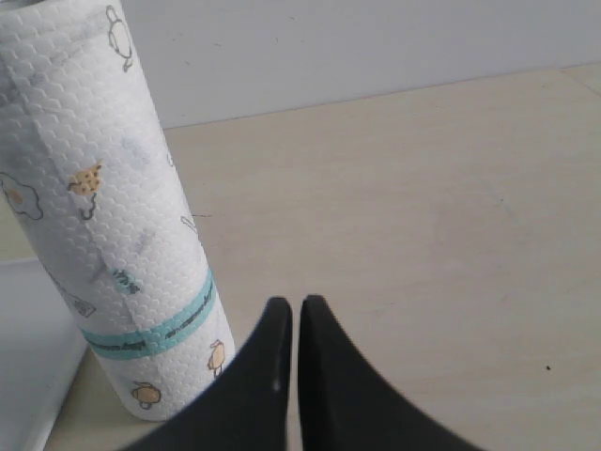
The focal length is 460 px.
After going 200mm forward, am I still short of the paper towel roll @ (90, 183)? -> Nope
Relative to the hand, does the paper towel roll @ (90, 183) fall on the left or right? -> left
